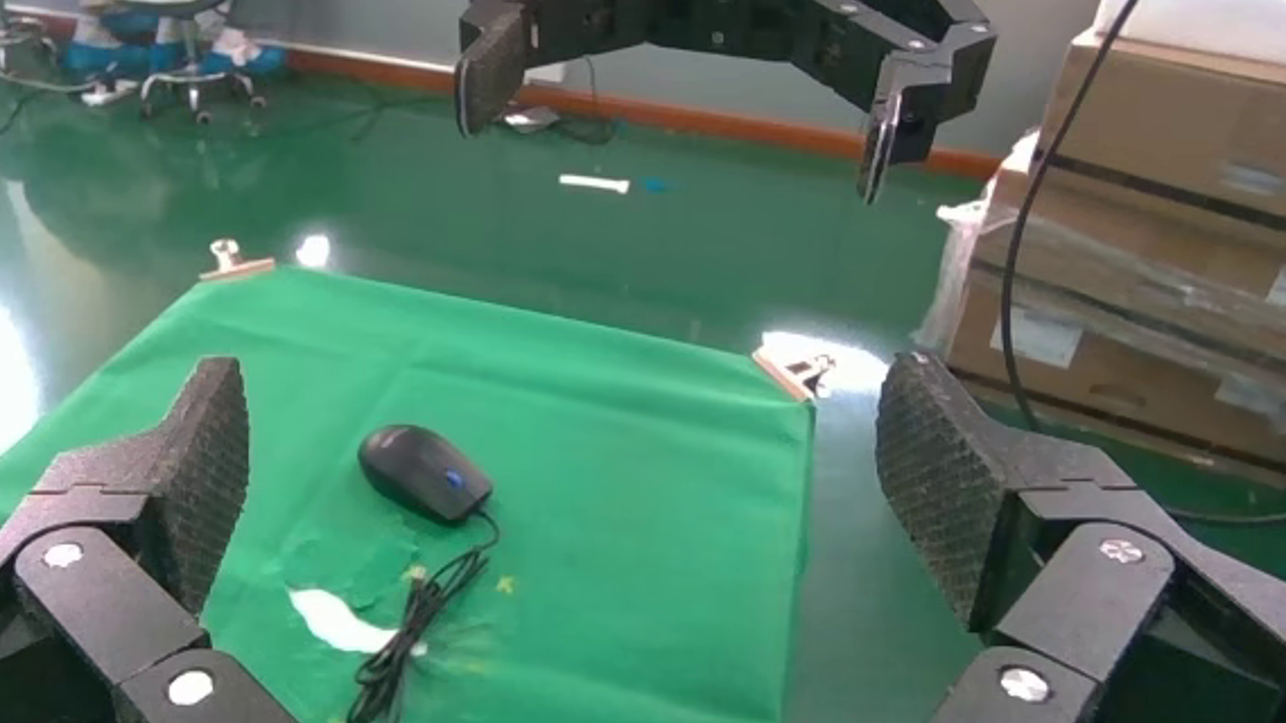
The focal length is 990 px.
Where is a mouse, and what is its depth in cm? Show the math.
Position in the image: (426, 473)
Edges: (362, 441), (484, 502)
Size in the image = √((484 - 362)² + (502 - 441)²) = 136 px
Physical size ≈ 9.8 cm
Distance = focal length · physical size / size in the image = 990 · 9.8 / 136 = 71.3 cm
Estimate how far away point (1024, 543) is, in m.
0.12
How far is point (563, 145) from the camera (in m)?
2.93
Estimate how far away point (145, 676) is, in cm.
8.6
